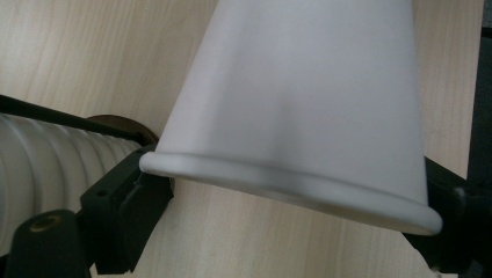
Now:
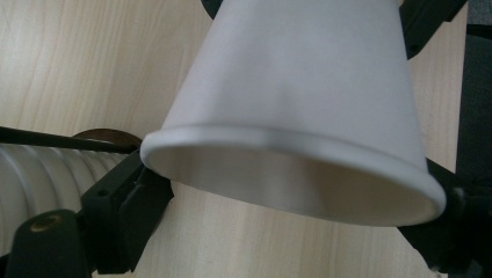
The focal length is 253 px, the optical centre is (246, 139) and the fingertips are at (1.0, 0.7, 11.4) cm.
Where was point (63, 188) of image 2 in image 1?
[69, 166]
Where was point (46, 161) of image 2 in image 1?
[53, 138]
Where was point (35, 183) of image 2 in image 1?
[41, 158]
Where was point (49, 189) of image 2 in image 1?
[55, 166]
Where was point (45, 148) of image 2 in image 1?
[52, 125]
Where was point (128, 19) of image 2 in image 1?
[138, 6]
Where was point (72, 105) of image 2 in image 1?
[79, 90]
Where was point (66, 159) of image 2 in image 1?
[73, 138]
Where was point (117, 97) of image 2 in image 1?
[125, 84]
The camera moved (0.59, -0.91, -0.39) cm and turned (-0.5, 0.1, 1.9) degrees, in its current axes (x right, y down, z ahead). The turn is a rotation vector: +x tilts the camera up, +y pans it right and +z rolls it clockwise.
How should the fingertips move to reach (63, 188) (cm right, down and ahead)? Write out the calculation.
Match in image 1: (69, 166)
Lens distortion: small
Corrected for the turn = (69, 166) rotated by (0.5, -0.1, -1.9) degrees = (69, 170)
Parallax in y = 170 - 188 = -18 px
Pixels from centre = 170 - 139 = 31 px
Depth = (focal length * move down - pixels from centre * move ahead) / parallax = (253 * (-0.91) - 31 * (-0.39)) / (-18) = (-230.23 - (-12.09)) / (-18) = -218.14 / (-18) = 12.1 cm
Right of the camera ≈ -8.9 cm
Down from the camera ≈ 2.4 cm
From the fingertips = (right, down, depth) - fingertips = (-8.9, 2.4, 12.1) - (1.0, 0.7, 11.4) = (-9.9, 1.7, 0.7) cm
Would the fingertips close on that exact spot? no
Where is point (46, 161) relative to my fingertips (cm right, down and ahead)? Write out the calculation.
Match in image 1: (53, 138)
Lens distortion: small
Corrected for the turn = (53, 138) rotated by (0.5, -0.1, -1.9) degrees = (52, 142)
Parallax in y = 142 - 161 = -19 px
Pixels from centre = 142 - 139 = 3 px
Depth = (focal length * move down - pixels from centre * move ahead) / parallax = (253 * (-0.91) - 3 * (-0.39)) / (-19) = (-230.23 - (-1.17)) / (-19) = -229.06 / (-19) = 12.1 cm
Right of the camera = (x - centre x) * depth / focal length = (46 - 246) * 12.1 / 253 = -9.6 cm
Down from the camera = (y - centre y) * depth / focal length = (161 - 139) * 12.1 / 253 = 1.1 cm
From the fingertips = (right, down, depth) - fingertips = (-9.6, 1.1, 12.1) - (1.0, 0.7, 11.4) = (-10.6, 0.4, 0.7) cm
Would the fingertips close on that exact spot? no
